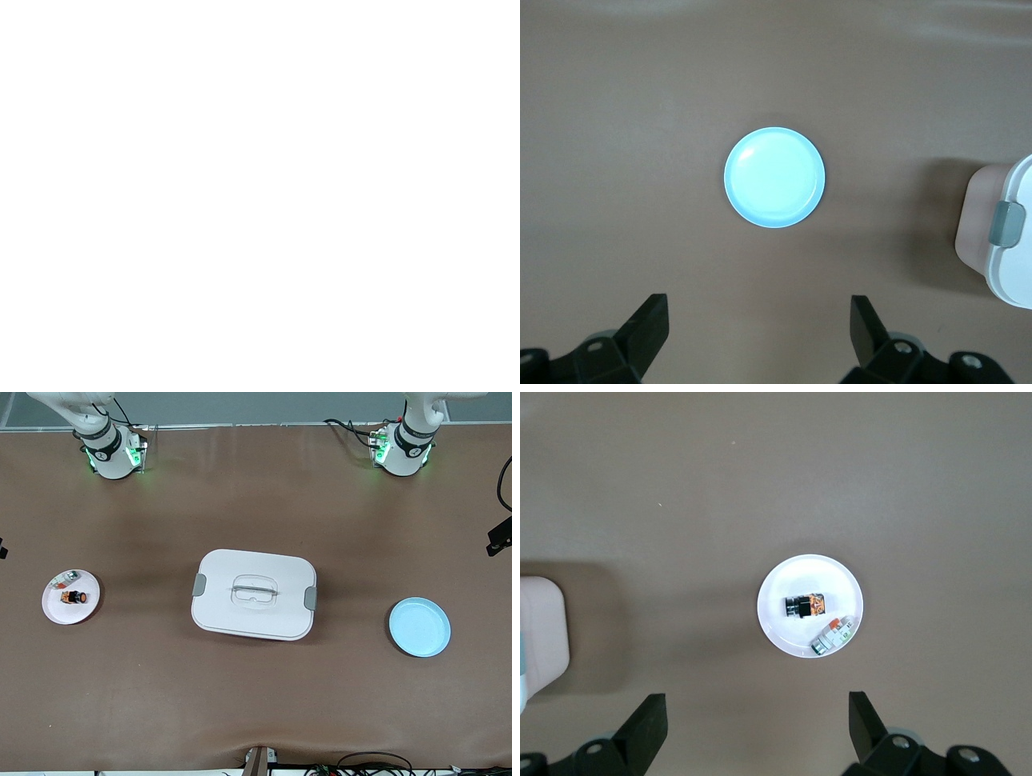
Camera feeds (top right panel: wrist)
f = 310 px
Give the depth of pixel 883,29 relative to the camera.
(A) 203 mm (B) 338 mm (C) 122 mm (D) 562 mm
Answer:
(D) 562 mm
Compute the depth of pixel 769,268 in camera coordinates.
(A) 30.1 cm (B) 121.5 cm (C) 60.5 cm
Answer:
(C) 60.5 cm
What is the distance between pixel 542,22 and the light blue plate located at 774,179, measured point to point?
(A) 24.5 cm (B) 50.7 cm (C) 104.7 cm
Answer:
(B) 50.7 cm
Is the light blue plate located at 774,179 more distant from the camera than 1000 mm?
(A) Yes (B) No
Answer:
(B) No
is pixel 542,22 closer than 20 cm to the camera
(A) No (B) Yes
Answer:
(A) No
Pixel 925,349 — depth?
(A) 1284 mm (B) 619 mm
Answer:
(B) 619 mm
